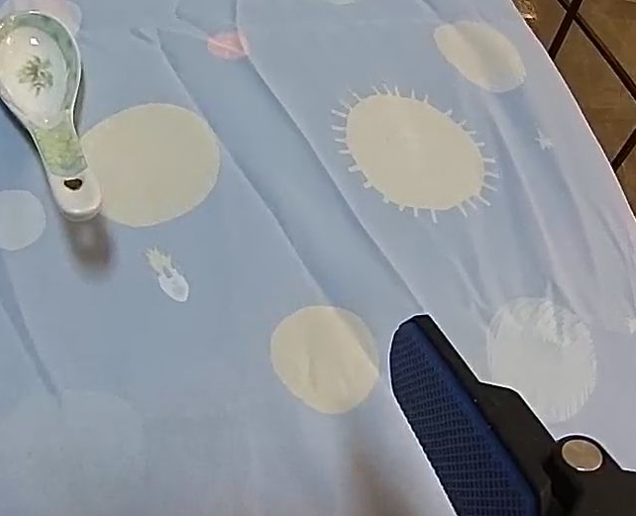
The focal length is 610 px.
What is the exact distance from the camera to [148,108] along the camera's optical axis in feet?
0.717

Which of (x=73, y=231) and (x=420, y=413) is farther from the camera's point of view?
(x=73, y=231)

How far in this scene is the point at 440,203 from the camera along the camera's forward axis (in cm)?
22.9

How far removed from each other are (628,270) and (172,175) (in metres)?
0.188

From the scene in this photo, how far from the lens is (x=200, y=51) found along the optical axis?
0.797ft

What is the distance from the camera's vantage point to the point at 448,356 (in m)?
0.109

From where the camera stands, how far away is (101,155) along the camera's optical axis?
202mm

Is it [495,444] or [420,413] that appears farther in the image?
[420,413]

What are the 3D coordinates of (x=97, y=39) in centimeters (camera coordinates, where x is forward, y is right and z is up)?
(23.3, -9.0, 9.1)

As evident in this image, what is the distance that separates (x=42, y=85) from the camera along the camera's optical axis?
210mm

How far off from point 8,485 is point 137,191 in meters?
0.104

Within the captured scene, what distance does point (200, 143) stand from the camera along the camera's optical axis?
0.216 metres

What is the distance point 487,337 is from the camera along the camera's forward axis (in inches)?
7.92

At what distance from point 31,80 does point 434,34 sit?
0.194 meters

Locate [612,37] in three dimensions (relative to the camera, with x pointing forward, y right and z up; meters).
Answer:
(1.927, 1.103, 0.709)

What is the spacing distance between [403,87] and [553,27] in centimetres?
128.3

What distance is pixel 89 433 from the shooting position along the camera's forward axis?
15.1cm

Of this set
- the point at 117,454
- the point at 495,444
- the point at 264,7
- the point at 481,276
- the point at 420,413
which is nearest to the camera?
the point at 495,444

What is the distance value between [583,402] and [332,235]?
108 mm

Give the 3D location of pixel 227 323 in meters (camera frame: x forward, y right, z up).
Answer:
(0.180, -0.026, -0.019)

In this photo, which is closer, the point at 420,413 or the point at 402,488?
the point at 420,413

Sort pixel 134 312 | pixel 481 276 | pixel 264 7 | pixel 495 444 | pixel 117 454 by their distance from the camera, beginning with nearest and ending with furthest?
pixel 495 444 → pixel 117 454 → pixel 134 312 → pixel 481 276 → pixel 264 7

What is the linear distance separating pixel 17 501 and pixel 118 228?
0.300ft
